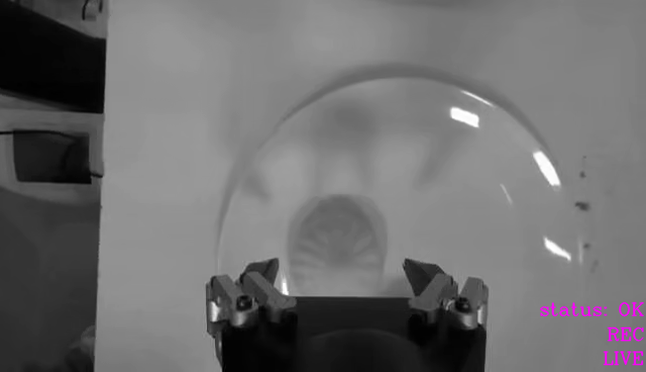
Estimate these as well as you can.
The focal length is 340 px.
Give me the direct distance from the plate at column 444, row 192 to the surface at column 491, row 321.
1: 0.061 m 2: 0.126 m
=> 2: 0.126 m
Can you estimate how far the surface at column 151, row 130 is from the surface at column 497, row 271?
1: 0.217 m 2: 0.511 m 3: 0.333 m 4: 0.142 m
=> 3: 0.333 m
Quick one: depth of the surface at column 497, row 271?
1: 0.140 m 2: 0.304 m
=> 2: 0.304 m
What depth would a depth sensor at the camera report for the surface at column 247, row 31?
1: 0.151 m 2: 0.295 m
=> 2: 0.295 m
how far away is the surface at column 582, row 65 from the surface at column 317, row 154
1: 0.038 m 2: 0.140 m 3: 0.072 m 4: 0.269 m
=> 4: 0.269 m
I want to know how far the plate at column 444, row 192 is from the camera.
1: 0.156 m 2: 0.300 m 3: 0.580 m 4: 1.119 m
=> 2: 0.300 m
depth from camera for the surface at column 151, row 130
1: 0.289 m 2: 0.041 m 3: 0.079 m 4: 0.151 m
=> 1: 0.289 m
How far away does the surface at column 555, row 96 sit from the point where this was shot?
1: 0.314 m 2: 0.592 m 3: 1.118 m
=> 1: 0.314 m
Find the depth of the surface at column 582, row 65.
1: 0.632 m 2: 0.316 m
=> 2: 0.316 m
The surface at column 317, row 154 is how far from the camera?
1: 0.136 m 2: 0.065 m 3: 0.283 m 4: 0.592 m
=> 3: 0.283 m
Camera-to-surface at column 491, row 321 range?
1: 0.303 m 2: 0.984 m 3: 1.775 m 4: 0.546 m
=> 1: 0.303 m
